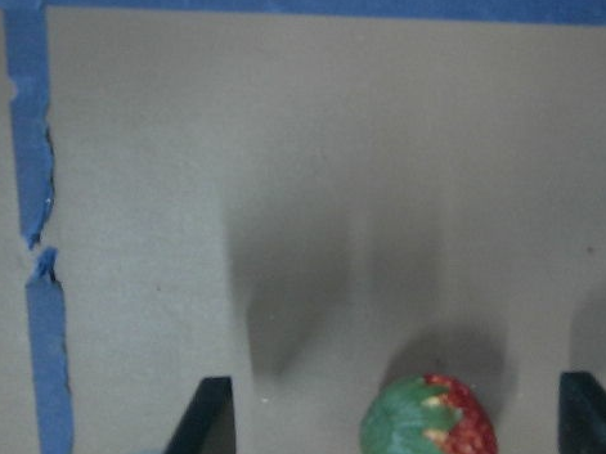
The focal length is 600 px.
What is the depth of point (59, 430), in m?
0.162
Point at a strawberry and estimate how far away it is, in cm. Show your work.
Pixel: (427, 435)
Opposite edges: (360, 430), (493, 430)
Apparent size = 493 - 360 = 133 px
Real size ≈ 3.1 cm
Distance = focal length · real size / apparent size = 600 · 3.1 / 133 = 14.0 cm
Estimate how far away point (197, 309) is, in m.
0.154
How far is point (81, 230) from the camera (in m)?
0.149
